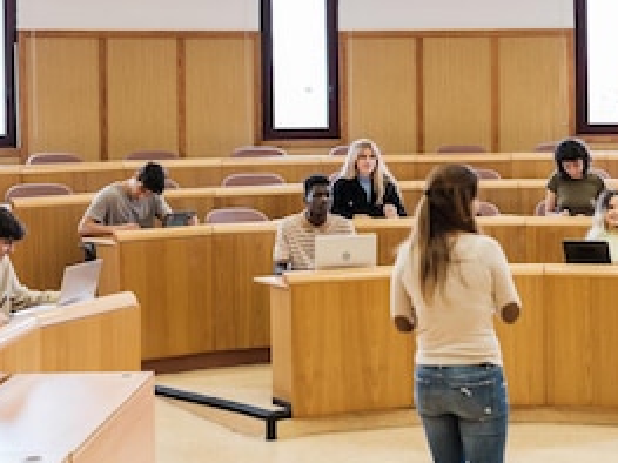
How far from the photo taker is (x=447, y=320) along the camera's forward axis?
470 cm

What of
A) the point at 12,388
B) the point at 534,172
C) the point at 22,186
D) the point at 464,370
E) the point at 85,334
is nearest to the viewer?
the point at 464,370

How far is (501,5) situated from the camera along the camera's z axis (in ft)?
48.7

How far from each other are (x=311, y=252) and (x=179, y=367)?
1450 mm

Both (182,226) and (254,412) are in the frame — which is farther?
(182,226)

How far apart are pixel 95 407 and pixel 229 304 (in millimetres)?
4050

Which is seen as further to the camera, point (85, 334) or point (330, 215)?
point (330, 215)

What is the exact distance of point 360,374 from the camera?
7754mm

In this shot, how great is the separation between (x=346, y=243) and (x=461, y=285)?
3.15 metres

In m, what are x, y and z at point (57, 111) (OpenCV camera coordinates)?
(-2.35, -1.12, 14.27)

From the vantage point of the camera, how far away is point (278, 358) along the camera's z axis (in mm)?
7944

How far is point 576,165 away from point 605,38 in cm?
557

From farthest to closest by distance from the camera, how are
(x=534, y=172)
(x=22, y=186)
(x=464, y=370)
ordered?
(x=534, y=172)
(x=22, y=186)
(x=464, y=370)

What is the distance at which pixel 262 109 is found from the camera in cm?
1478

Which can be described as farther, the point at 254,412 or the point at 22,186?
the point at 22,186

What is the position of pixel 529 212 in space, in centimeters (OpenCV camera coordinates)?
(167, -14, 1130)

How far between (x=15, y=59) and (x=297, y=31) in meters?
2.73

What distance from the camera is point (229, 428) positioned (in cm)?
787

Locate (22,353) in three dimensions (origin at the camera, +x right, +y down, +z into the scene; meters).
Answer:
(-1.17, 0.50, 6.22)

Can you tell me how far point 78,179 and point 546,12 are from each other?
5.11 m

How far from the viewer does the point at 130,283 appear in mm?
9116

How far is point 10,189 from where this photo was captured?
11290 mm

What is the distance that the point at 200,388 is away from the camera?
881 cm
